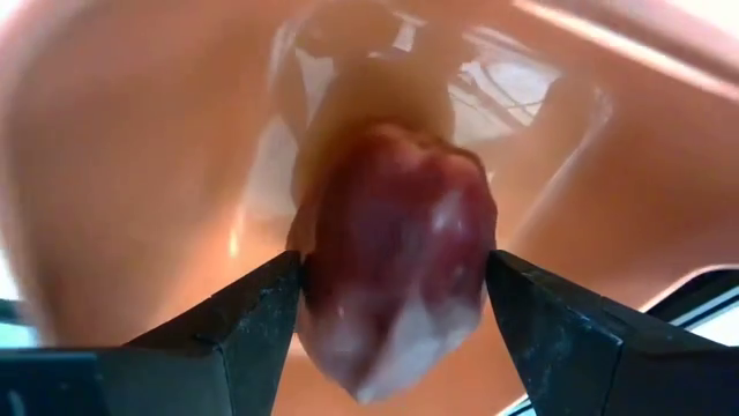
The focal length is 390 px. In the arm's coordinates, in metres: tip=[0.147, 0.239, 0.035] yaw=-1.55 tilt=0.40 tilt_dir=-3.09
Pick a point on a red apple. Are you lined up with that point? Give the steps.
Red apple: pixel (398, 272)
Spot straight below the gripper: (406, 273)
Offset right in the picture ≈ -0.003 m
Offset up in the picture ≈ 0.011 m
Picture right, in the arm's axes = (cos(yaw), sin(yaw)) = (cos(-1.55), sin(-1.55)) = (0.021, -1.000)
Picture up, in the arm's axes = (-sin(yaw), cos(yaw)) = (1.000, 0.021)
Move = offset right × picture right + offset up × picture up = -0.003 × (0.021, -1.000) + 0.011 × (1.000, 0.021) = (0.011, 0.003) m
Goal = tip + move = (0.147, 0.239) + (0.011, 0.003) = (0.158, 0.242) m
Length of the move = √(0.011² + 0.003²) = 0.011 m
Lined up (within 0.02 m)? 0.011 < 0.02, so yes
